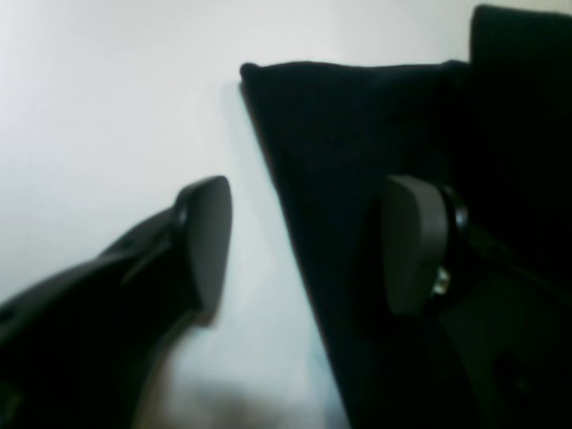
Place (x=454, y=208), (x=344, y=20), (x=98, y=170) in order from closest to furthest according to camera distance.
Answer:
(x=454, y=208), (x=98, y=170), (x=344, y=20)

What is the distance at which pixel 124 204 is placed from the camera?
0.11 metres

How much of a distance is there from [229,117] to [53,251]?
7.2 centimetres

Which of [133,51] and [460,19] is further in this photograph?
[460,19]

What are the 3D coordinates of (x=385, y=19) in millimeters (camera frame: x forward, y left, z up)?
(179, -56, 110)

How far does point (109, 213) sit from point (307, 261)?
6.8 centimetres

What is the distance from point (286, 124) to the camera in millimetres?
127

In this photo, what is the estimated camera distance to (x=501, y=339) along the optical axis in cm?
6.5

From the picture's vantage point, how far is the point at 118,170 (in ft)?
0.35

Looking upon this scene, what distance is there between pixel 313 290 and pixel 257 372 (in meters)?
0.04

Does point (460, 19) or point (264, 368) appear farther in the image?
point (460, 19)

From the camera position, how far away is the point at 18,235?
93 millimetres

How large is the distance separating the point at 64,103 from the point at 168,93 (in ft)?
0.10

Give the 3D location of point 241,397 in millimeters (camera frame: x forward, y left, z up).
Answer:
(114, 15, -64)

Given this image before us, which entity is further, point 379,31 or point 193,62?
point 379,31

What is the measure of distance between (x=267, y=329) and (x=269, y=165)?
62mm

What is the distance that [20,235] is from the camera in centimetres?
9.4

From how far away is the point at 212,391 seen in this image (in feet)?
0.36

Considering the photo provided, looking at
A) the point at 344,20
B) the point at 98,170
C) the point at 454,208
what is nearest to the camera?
the point at 454,208

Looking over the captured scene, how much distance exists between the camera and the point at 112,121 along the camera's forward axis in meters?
0.11

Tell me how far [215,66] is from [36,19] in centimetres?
5.4

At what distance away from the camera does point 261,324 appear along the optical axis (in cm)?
12.1

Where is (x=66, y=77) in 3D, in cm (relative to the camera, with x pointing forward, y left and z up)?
(10.4, 6.7, 4.2)
